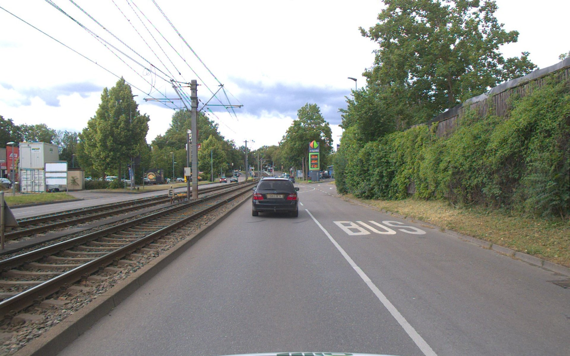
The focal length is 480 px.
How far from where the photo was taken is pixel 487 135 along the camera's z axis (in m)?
13.4

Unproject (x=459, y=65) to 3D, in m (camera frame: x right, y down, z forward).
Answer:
(9.89, -6.09, 27.88)

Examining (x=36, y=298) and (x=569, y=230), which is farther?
(x=569, y=230)

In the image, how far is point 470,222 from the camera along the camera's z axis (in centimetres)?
1308

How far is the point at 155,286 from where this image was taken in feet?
21.8

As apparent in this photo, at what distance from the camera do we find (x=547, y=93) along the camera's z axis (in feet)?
35.3

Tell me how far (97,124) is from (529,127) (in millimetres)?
49376

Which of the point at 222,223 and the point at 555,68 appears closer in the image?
the point at 555,68

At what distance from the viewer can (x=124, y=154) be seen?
52.8m

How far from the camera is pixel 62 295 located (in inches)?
236

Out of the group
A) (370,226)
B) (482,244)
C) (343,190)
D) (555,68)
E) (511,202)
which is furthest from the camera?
(343,190)

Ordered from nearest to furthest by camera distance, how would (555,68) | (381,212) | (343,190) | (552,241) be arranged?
(552,241)
(555,68)
(381,212)
(343,190)

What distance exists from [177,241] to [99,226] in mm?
4687

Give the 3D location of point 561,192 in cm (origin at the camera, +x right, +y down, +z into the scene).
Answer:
(587, 36, 1035)

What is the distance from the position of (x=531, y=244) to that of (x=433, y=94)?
1868 centimetres

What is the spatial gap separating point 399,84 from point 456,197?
1331cm

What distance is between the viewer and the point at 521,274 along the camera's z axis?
7.74 m

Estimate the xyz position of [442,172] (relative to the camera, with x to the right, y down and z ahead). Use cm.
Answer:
(506, -9, 1584)

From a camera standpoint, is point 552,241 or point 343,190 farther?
point 343,190

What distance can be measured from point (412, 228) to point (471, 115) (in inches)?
168

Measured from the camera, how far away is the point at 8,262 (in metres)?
7.70

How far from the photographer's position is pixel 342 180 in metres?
36.4

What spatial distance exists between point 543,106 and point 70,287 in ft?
32.9
